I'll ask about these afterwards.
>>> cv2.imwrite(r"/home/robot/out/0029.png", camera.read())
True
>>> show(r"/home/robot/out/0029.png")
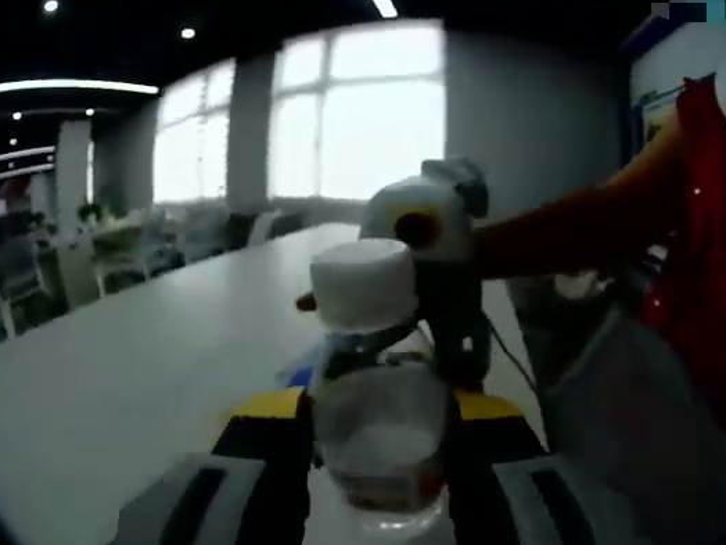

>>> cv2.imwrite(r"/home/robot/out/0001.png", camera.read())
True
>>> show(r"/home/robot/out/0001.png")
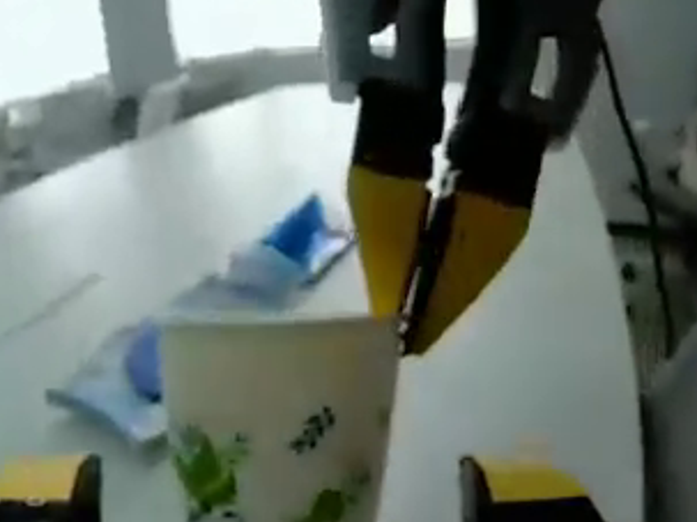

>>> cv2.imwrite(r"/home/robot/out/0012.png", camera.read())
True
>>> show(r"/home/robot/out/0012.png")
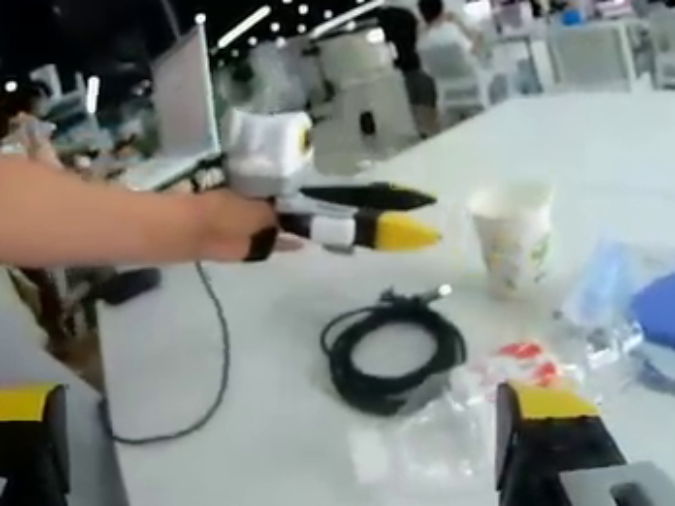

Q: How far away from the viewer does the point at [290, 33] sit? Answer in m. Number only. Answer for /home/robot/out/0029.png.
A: 2.34
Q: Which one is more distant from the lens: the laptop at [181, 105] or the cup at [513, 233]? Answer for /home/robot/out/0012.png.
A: laptop
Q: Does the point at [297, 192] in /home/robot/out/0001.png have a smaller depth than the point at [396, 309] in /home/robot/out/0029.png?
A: no
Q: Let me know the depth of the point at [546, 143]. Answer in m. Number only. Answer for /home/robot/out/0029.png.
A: 1.89
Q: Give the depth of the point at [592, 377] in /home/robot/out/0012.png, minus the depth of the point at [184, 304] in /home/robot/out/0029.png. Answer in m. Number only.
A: -0.50
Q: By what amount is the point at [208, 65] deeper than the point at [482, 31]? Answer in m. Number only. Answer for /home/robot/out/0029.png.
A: 0.99
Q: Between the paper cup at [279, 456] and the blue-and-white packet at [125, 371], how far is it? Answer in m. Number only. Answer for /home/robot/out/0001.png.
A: 0.30
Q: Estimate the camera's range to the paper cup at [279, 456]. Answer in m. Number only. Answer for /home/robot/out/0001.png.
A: 0.10
